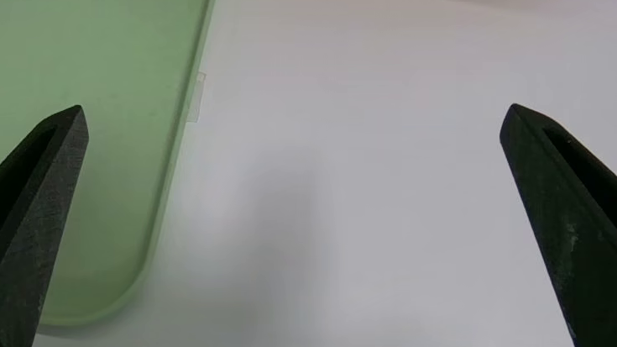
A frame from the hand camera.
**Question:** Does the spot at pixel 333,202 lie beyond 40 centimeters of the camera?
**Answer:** nope

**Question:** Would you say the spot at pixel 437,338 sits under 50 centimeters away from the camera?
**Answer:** yep

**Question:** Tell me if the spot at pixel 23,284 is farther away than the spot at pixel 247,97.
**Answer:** nope

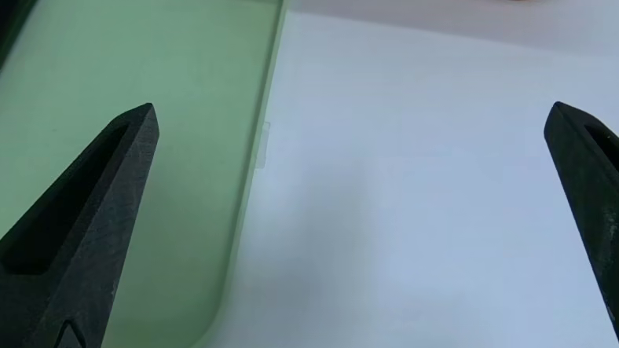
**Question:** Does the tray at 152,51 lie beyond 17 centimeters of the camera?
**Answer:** yep

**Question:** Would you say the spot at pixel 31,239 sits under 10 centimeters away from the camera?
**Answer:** yep

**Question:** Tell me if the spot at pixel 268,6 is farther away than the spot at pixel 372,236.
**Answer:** yep

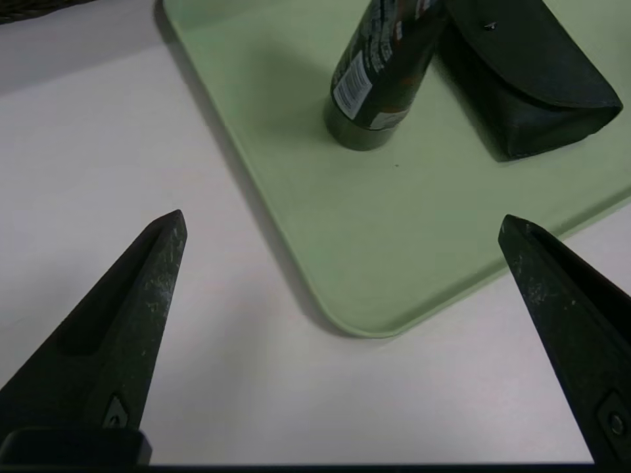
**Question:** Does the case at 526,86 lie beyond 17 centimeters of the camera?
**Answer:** yep

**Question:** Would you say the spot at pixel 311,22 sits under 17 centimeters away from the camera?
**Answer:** nope

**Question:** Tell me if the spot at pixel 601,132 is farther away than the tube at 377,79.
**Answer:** yep

